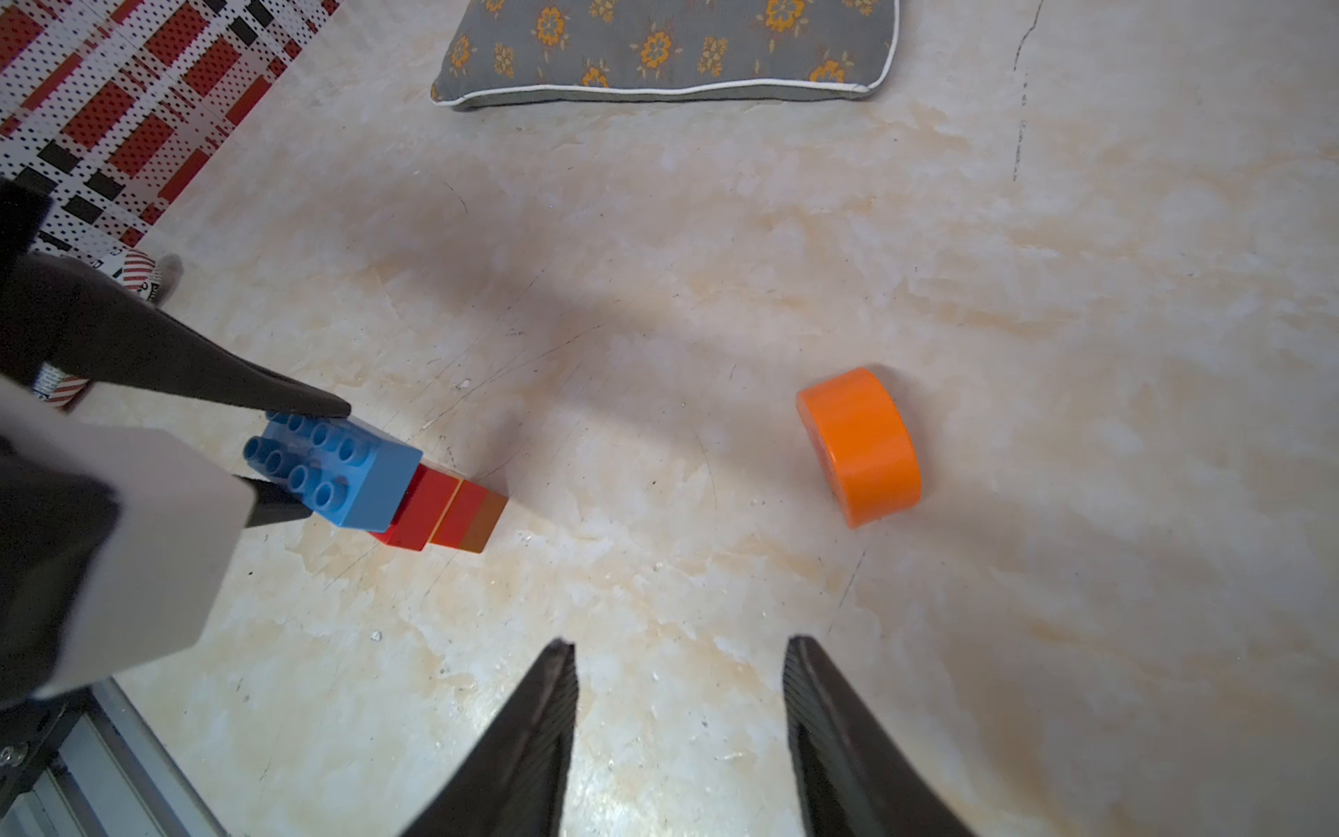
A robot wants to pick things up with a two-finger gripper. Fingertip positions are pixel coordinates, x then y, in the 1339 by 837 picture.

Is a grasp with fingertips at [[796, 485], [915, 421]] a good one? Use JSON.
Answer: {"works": true}

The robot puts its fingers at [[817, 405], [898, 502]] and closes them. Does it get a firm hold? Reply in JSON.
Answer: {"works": false, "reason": "too_narrow"}

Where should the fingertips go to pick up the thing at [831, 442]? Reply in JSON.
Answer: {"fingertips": [[799, 472], [911, 426]]}

